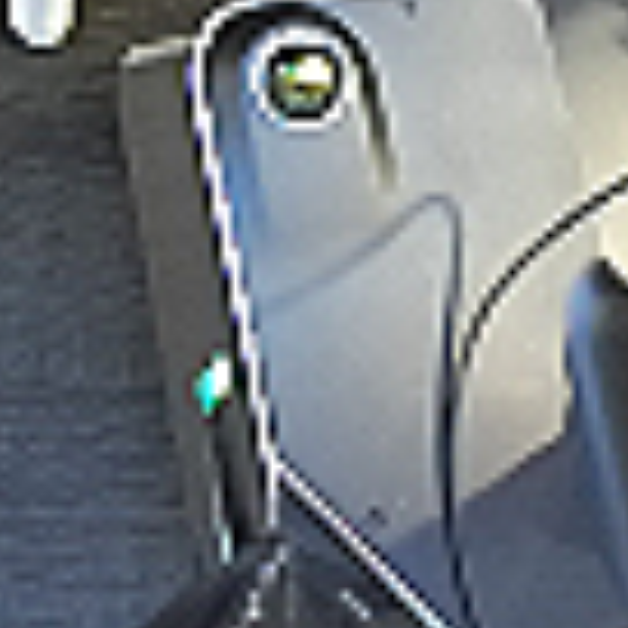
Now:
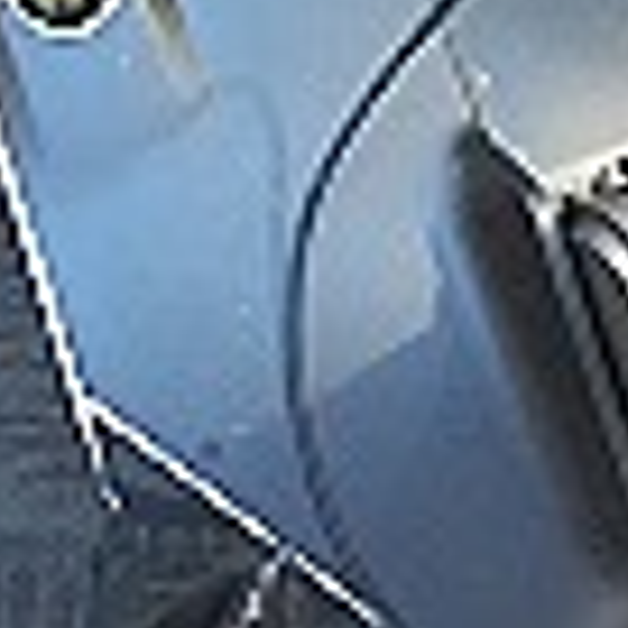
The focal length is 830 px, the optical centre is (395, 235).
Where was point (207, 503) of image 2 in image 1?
[367, 568]
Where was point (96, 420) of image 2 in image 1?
[283, 483]
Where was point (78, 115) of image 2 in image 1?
[298, 201]
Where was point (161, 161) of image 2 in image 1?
[361, 253]
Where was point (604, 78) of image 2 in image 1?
out of view
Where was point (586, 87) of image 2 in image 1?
out of view
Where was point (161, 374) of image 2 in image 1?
[342, 444]
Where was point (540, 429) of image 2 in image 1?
out of view
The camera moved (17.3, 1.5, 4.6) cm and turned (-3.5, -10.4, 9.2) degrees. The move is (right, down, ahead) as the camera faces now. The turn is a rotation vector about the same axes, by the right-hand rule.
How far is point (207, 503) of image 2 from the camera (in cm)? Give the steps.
Same point in image 1: (367, 568)
Lens distortion: small
Without the rotation = (367, 568) rotated by (3.5, 10.4, -9.2) degrees = (567, 503)
Disparity in x = 567 − 207 = 360 px
Pixels from centre = 567 − 395 = 172 px
Depth = (focal length × move right − pixels from centre × move ahead) / disparity = (830 × 17.3 − 172 × 4.6) / 360 = (14359 − 791.2) / 360 = 13567.8 / 360 = 37.7 cm
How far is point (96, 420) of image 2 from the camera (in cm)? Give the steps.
Same point in image 1: (283, 483)
Lens distortion: small
Without the rotation = (283, 483) rotated by (3.5, 10.4, -9.2) degrees = (471, 430)
Disparity in x = 471 − 96 = 375 px
Pixels from centre = 471 − 395 = 76 px
Depth = (focal length × move right − pixels from centre × move ahead) / disparity = (830 × 17.3 − 76 × 4.6) / 375 = (14359 − 349.6) / 375 = 14009.4 / 375 = 37.4 cm
